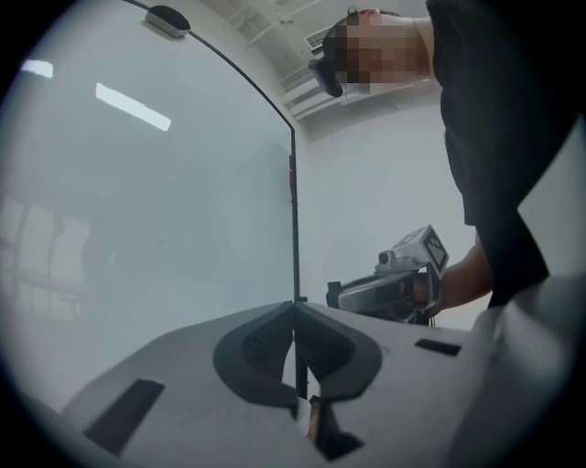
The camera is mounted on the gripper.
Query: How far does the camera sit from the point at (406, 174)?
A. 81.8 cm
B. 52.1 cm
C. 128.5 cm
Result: A
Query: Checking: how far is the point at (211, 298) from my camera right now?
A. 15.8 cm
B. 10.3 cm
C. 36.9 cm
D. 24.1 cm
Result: A
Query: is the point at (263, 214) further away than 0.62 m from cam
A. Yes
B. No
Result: B
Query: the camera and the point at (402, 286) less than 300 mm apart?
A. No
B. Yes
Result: B
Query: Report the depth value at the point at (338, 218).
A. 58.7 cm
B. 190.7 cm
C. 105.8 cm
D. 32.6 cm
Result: C
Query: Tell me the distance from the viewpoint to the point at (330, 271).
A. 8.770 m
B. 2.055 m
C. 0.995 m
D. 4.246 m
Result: C
